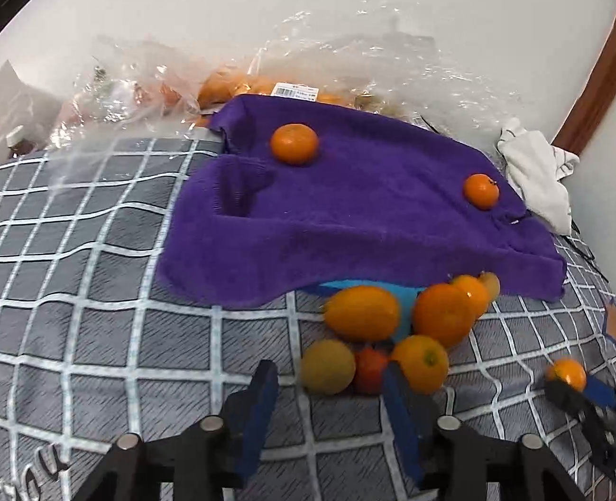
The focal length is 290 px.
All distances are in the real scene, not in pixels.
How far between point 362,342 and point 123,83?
1.114 feet

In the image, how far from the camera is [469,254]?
0.18m

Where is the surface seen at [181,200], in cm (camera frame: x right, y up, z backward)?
(-7.4, 3.1, -16.0)

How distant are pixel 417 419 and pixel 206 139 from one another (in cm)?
28.4

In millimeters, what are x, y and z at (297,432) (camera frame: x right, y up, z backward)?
(-6, -81, -114)

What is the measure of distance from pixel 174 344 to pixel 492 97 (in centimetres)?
63.4

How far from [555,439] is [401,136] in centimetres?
35.0

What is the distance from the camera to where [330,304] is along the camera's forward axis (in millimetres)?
152

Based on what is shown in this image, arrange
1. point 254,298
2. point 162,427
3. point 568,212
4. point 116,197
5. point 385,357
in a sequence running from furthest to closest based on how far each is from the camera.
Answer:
1. point 568,212
2. point 116,197
3. point 254,298
4. point 385,357
5. point 162,427

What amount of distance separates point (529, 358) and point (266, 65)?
0.44m

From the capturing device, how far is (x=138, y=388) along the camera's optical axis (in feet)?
0.36

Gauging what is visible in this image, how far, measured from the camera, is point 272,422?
115mm

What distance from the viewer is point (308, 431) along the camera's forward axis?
115mm

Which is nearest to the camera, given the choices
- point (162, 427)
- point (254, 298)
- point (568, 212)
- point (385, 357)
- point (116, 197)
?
point (162, 427)

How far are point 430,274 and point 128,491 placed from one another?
0.647 feet

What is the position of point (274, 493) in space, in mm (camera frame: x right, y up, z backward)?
(-17, -102, -92)

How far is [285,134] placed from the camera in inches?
9.38

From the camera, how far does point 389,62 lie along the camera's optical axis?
1.211 feet

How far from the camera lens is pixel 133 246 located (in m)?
0.16

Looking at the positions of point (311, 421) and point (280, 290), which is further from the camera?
point (280, 290)

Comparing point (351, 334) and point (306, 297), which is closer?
point (351, 334)

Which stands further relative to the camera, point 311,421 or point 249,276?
point 249,276

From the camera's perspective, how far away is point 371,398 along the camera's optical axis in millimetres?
132
